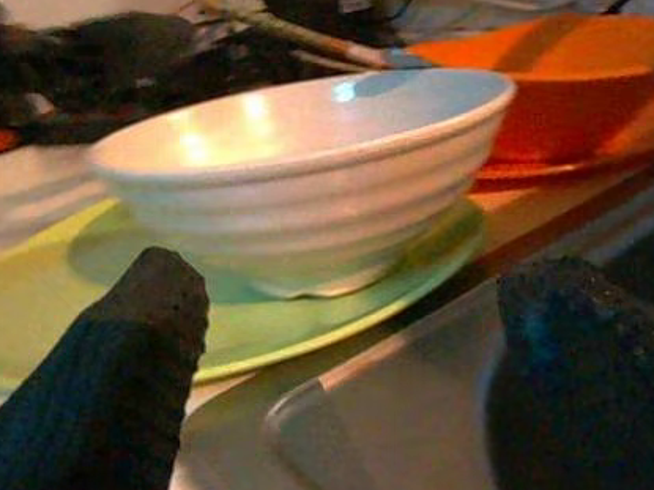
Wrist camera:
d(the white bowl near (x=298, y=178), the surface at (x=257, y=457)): 3.1 inches.
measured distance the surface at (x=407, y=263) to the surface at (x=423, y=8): 19.3 inches.
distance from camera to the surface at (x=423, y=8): 25.9 inches.
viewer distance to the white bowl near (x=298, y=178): 6.9 inches.
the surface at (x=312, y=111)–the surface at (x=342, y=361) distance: 5.6 inches.
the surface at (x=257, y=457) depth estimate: 6.9 inches.
